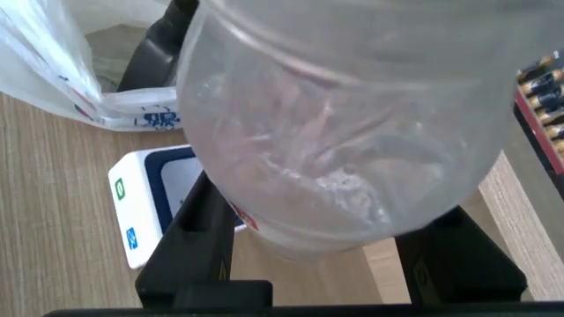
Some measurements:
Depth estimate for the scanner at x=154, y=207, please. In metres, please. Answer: It's about 0.243 m away.
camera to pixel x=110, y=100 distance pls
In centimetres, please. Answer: Somewhere near 24.0 cm.
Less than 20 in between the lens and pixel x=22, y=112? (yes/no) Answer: yes
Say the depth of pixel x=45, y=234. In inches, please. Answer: Pixel x=45, y=234 sits about 9.1 in away.
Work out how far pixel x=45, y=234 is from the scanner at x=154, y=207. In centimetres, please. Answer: Around 8.9 cm, point to point.
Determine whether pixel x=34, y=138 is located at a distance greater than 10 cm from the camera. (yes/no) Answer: yes
